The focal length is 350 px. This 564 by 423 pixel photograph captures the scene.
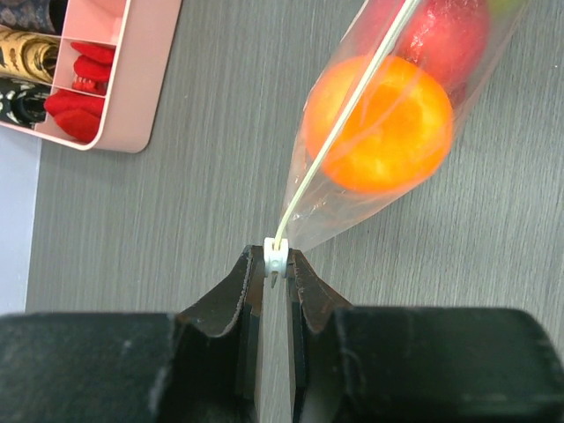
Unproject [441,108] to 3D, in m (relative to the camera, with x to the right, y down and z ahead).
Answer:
(0.082, -0.054, 0.178)

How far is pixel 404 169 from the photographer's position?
0.606 feet

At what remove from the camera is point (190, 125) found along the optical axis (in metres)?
0.425

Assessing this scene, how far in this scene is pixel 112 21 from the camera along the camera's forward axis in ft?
1.505

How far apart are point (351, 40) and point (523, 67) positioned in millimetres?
156

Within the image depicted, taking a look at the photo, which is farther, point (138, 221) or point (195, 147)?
point (138, 221)

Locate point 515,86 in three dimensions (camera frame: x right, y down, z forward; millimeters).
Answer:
(202, -110, 298)

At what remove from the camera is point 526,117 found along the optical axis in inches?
11.61

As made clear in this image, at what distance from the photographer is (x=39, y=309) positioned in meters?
0.529

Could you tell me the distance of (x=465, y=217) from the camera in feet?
1.024

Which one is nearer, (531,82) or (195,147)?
(531,82)

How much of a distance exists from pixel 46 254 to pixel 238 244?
0.336 m

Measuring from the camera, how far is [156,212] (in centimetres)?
44.4

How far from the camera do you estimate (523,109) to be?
296 millimetres

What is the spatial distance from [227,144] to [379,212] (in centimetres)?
18.9

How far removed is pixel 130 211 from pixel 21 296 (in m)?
0.258

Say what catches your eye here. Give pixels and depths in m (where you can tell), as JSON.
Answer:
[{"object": "clip", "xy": [276, 254], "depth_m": 0.134}, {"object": "zipper", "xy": [344, 110]}]
